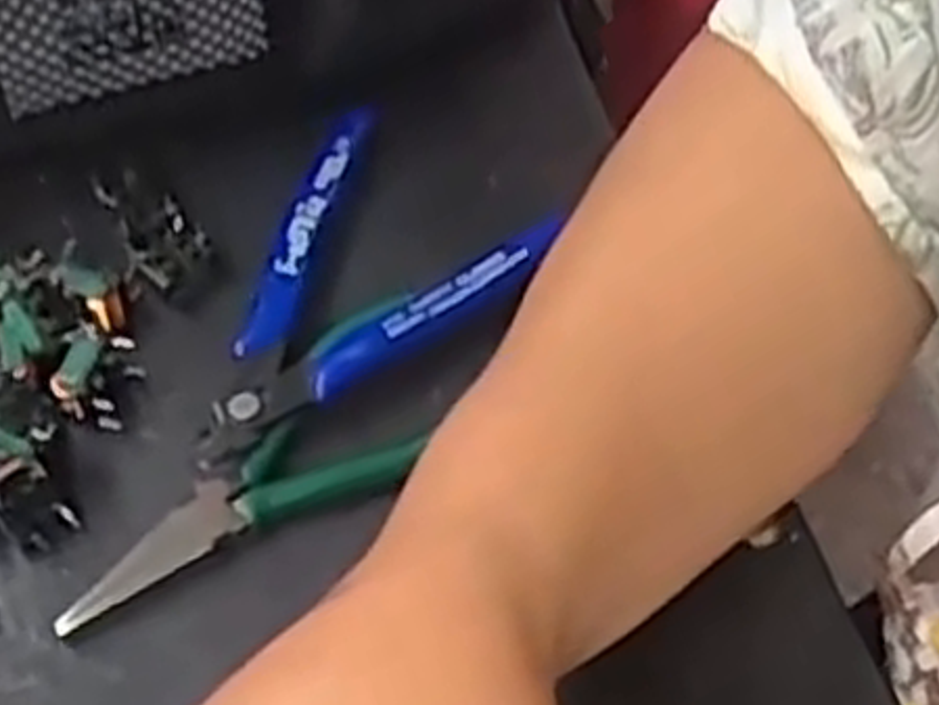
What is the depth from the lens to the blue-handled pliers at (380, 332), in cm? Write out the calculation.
Opposite edges: (200, 443), (560, 229)
Physical size across the view ≈ 11.2 cm
Apparent size = √((560 − 200)² + (443 − 229)²) = 419 px
Focal length ≈ 1580 px
Distance from the camera = focal length × physical size ÷ apparent size = 1580 × 11.2 ÷ 419 = 42.2 cm
